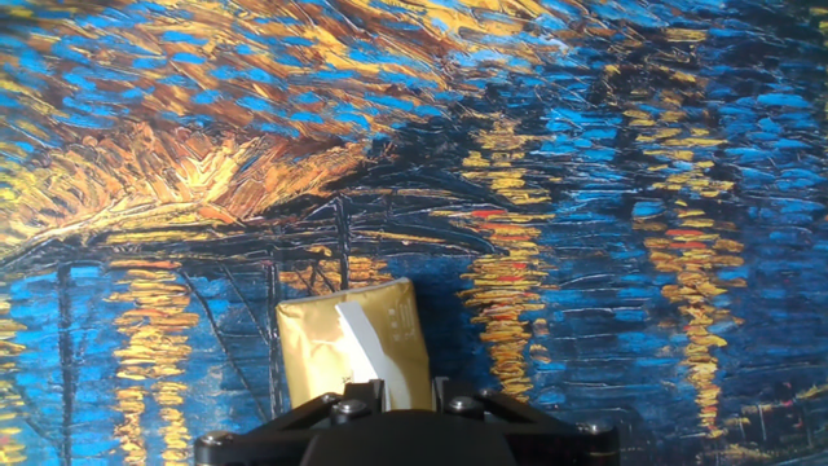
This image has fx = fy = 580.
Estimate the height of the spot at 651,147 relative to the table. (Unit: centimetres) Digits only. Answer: 0.0
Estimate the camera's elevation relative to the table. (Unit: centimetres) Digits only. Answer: 42.5
